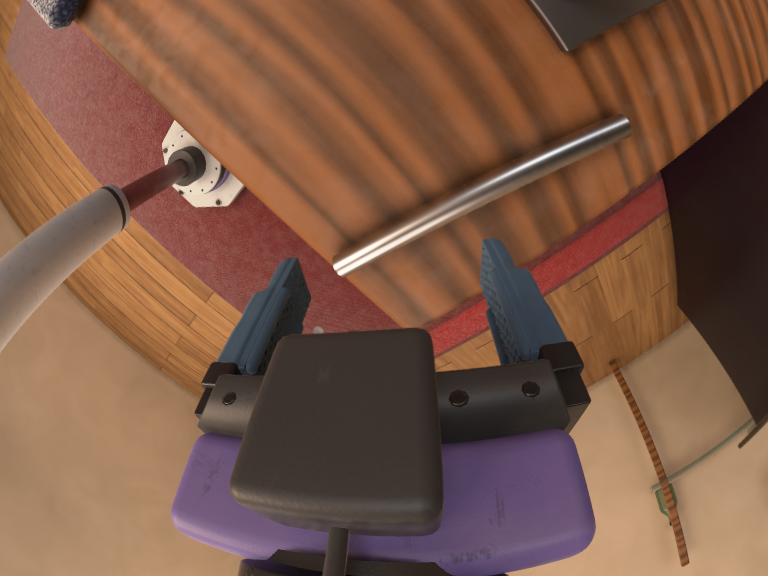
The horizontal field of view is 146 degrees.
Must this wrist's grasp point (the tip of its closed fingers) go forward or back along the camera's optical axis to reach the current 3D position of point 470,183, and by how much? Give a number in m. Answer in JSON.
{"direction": "forward", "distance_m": 0.039}

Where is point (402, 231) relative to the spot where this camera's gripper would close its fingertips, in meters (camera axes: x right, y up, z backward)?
(0.010, 0.031, -0.057)

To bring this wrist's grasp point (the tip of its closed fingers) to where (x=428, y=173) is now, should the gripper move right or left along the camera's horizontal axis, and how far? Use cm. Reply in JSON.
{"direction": "right", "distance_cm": 2.9}

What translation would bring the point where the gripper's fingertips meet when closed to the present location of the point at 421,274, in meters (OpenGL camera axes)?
(0.029, 0.002, -0.101)

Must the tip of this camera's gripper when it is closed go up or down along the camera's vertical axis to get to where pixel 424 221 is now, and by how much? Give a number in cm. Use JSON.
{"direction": "up", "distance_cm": 3.8}

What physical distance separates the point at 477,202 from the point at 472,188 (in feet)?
0.034

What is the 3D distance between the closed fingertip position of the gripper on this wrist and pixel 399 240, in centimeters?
6.6

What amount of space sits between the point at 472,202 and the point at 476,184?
13 millimetres

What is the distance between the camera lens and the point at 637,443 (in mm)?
1070

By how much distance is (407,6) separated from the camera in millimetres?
134

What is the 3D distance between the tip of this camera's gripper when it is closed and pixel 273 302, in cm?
6.3

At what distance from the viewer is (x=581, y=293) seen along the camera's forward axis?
111.1cm

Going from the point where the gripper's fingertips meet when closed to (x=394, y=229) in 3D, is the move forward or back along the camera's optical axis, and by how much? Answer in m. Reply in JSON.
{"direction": "forward", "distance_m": 0.059}

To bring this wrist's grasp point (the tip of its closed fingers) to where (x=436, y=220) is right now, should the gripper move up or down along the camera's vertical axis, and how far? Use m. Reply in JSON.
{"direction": "up", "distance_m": 0.038}

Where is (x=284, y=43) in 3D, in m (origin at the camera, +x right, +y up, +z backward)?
(-0.068, 0.166, -0.150)

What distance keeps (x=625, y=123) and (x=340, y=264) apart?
250mm

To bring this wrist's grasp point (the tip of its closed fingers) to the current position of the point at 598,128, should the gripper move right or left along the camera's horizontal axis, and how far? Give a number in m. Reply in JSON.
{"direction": "right", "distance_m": 0.150}

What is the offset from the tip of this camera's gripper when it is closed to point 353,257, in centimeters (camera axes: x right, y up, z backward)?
(-2.7, 1.4, -7.2)

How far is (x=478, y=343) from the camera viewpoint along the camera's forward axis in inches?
51.22

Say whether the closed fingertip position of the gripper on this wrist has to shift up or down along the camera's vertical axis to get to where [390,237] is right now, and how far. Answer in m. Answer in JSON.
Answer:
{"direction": "up", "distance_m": 0.027}
